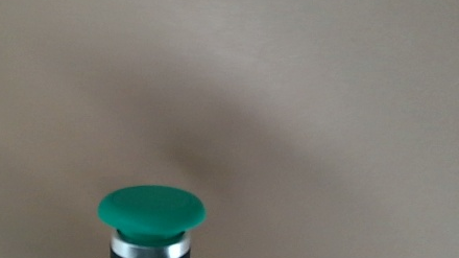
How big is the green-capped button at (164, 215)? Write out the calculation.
True span: about 4.0 cm
Edge pixels: (98, 215), (204, 215)
Apparent span = 204 - 98 = 106 px
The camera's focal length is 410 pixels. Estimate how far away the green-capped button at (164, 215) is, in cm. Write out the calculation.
Distance from the camera = focal length * true span / apparent span = 410 * 4.0 / 106 = 15.5 cm
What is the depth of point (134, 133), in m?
0.359
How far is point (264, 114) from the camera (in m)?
0.345
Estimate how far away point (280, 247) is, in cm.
36.4
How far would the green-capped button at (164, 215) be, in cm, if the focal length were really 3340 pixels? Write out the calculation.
Distance from the camera = focal length * true span / apparent span = 3340 * 4.0 / 106 = 126.0 cm
